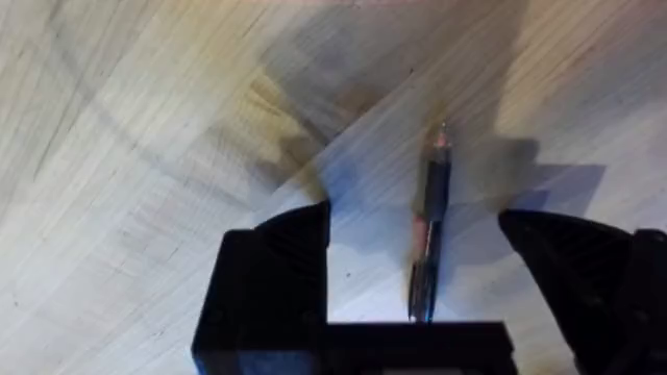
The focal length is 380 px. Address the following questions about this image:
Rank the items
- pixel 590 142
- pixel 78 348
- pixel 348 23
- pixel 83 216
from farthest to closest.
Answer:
pixel 78 348, pixel 83 216, pixel 590 142, pixel 348 23

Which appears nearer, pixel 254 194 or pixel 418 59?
pixel 418 59

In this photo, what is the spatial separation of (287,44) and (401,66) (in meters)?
0.05

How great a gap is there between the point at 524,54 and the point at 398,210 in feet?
0.31

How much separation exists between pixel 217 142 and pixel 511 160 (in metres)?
0.15

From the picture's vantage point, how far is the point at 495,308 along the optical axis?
9.80 inches

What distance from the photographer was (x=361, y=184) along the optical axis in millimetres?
199

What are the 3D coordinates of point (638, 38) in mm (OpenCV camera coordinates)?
(128, -64, 158)

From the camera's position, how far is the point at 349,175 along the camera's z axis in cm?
19.6

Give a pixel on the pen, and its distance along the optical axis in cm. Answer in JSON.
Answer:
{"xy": [431, 218], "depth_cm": 20.1}

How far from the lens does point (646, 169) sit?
7.53 inches

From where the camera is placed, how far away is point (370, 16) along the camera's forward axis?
0.15 meters

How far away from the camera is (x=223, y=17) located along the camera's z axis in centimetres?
15.7

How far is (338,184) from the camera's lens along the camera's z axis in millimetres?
200

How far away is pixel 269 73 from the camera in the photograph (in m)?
0.17

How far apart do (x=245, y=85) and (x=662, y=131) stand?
19.7 centimetres

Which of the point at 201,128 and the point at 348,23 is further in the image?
the point at 201,128

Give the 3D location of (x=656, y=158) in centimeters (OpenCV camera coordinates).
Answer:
(16.1, -1.6, 18.8)
